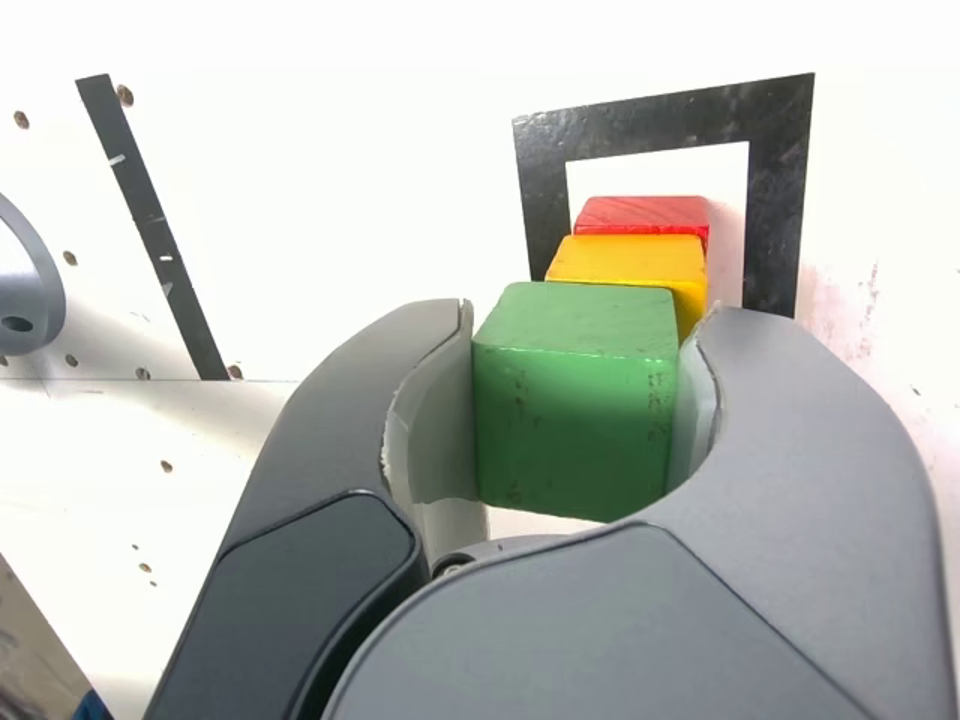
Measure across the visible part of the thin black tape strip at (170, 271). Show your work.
Real span ≈ 14.8 cm
Edge pixels: (91, 77), (214, 378)
Apparent span = √((214 − 91)² + (378 − 77)²) = 325 px
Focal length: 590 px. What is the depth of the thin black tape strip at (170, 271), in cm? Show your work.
Distance from the camera = focal length × real span / apparent span = 590 × 14.8 / 325 = 26.9 cm
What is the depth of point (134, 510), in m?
0.394
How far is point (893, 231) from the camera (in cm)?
19.4
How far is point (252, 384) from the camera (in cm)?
30.8
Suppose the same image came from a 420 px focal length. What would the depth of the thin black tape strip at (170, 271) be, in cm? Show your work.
Distance from the camera = focal length × real span / apparent span = 420 × 14.8 / 325 = 19.1 cm
